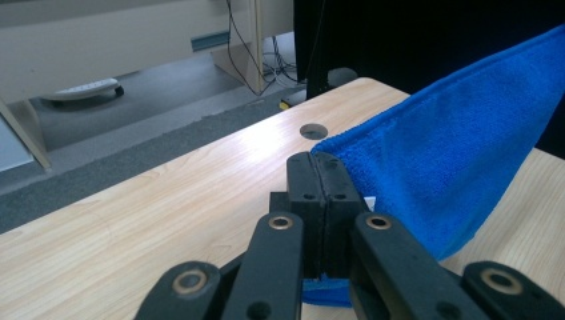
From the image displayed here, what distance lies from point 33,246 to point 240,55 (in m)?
1.603

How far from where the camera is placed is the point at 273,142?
0.482 m

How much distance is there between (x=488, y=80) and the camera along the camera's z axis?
0.189 m

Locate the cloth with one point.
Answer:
(452,154)

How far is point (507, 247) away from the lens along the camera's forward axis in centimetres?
33.5

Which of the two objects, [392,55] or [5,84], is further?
[392,55]

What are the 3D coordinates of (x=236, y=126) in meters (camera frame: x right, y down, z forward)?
(-0.245, -0.178, 1.520)

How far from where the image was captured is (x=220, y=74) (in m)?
1.972

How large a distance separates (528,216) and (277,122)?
0.388 meters

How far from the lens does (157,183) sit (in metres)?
0.408

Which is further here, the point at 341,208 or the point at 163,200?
the point at 163,200

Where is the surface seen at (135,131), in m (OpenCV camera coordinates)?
(-0.758, -0.147, 1.476)

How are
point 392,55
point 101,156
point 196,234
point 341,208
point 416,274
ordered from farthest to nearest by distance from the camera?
point 392,55 → point 101,156 → point 196,234 → point 341,208 → point 416,274

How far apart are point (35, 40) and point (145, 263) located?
1.172m

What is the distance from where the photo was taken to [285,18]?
1664mm

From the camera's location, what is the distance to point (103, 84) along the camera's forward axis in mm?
1648

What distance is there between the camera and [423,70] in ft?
4.392
